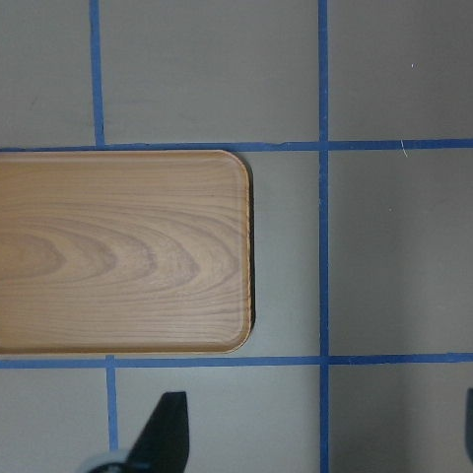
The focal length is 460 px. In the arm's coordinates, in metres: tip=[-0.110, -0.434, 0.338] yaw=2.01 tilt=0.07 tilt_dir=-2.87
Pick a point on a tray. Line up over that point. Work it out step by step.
Tray: pixel (104, 251)
Going straight down, the gripper lands at: (298, 277)
Error right in the picture ≈ -0.214 m
Error up in the picture ≈ 0.033 m
Picture right, in the arm's axes = (cos(yaw), sin(yaw)) = (cos(2.01), sin(2.01)) = (-0.425, 0.905)
Picture up, in the arm's axes = (-sin(yaw), cos(yaw)) = (-0.905, -0.425)
Move = error right × picture right + error up × picture up = -0.214 × (-0.425, 0.905) + 0.033 × (-0.905, -0.425) = (0.061, -0.208) m
New position = tip + move = (-0.110, -0.434) + (0.061, -0.208) = (-0.049, -0.642) m
Distance to move = √(0.061² + (-0.208)²) = 0.217 m
Lined up before the move (within 0.02 m)? 0.217 ≥ 0.02, so no
